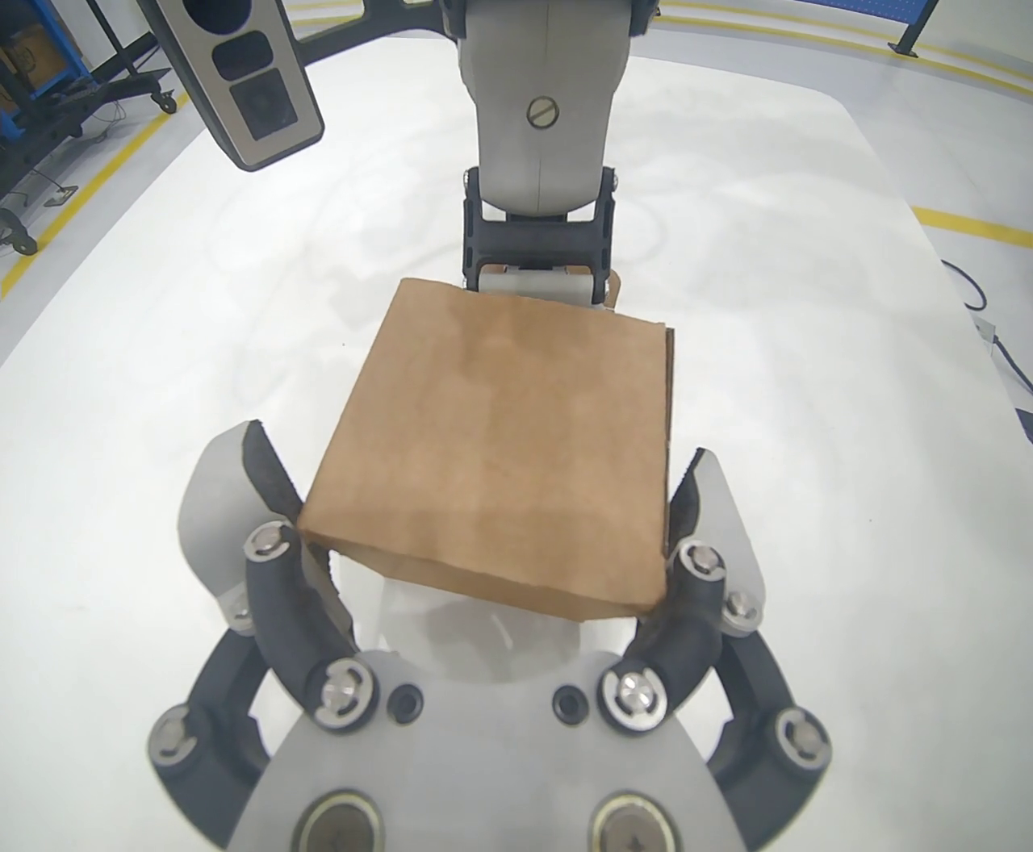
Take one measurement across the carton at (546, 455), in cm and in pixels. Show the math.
Actual span ≈ 8.1 cm
Endpoints: (344, 408), (666, 483)
Span in the image = √((666 - 344)² + (483 - 408)²) = 331 px
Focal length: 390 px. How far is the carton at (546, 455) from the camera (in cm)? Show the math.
Distance = focal length · actual span / span in the image = 390 · 8.1 / 331 = 9.5 cm
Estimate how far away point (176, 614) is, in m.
0.147
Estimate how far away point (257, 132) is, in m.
0.121
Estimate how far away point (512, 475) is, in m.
0.090
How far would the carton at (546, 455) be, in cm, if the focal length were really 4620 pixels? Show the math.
Distance = focal length · actual span / span in the image = 4620 · 8.1 / 331 = 113.1 cm
